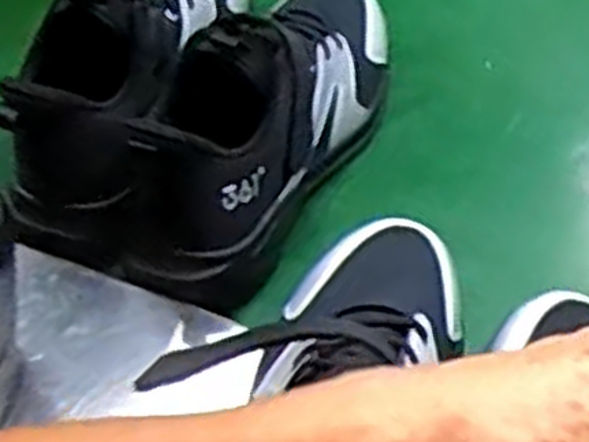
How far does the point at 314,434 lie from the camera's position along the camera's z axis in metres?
0.305

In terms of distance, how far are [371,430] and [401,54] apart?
0.547 metres

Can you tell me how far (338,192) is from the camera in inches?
26.81

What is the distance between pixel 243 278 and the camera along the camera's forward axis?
2.002ft

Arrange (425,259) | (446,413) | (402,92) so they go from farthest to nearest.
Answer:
1. (402,92)
2. (425,259)
3. (446,413)

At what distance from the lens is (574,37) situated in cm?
86.4

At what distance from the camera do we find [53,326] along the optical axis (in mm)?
585

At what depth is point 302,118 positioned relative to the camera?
2.046 ft

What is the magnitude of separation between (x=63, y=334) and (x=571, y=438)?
351mm

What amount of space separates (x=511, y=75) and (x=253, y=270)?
1.052 ft

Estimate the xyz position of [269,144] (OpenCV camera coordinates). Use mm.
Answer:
(-14, -45, 608)

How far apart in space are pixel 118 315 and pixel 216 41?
0.538 ft

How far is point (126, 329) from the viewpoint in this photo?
0.586m

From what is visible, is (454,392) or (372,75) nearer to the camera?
(454,392)

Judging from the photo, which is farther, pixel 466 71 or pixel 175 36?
pixel 466 71

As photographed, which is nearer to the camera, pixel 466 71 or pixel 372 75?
pixel 372 75

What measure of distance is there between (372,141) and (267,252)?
0.514 feet

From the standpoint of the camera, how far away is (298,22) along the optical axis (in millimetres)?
687

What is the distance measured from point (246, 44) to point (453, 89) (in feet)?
0.862

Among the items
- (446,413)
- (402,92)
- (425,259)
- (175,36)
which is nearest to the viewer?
(446,413)

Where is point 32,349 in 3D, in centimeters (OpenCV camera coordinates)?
(-14.5, 7.1, 58.1)

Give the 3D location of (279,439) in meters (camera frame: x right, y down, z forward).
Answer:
(-0.004, 0.065, 0.306)

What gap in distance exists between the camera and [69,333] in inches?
22.96
